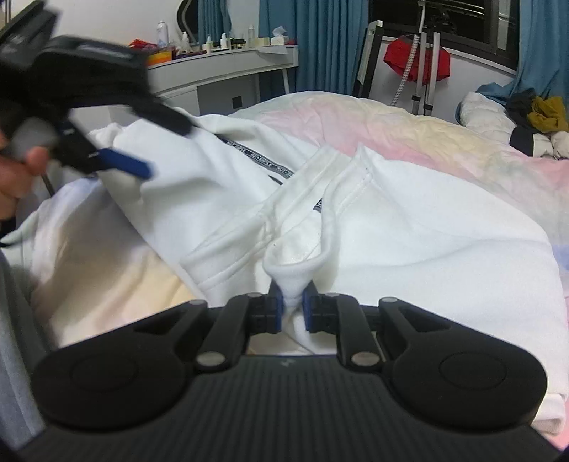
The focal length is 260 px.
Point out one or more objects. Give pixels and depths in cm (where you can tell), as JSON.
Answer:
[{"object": "pastel-quilted bed", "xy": [409, 121], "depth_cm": 55.2}, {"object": "white fleece hoodie", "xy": [409, 227]}]

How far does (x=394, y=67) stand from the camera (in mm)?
1296

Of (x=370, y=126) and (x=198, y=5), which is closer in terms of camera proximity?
(x=370, y=126)

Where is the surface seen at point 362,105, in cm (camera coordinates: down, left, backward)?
(-29.1, -17.6, -58.9)

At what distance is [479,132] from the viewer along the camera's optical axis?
855 mm

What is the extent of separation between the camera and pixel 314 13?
1504mm

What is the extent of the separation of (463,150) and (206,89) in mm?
1839

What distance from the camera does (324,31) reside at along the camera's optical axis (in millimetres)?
1566

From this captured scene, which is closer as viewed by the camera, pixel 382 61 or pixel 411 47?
pixel 411 47

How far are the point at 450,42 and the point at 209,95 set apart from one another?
1758mm

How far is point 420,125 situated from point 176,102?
116.2cm

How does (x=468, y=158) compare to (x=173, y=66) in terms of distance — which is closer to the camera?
(x=468, y=158)

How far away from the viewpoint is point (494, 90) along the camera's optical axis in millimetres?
978

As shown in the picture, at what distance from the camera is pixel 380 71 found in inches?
58.93

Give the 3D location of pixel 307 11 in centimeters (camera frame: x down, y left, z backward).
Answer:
(-160.8, -12.6, -153.5)

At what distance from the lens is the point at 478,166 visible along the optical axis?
40.5 cm

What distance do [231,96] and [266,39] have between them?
55.6cm

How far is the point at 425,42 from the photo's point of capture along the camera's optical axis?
1053mm
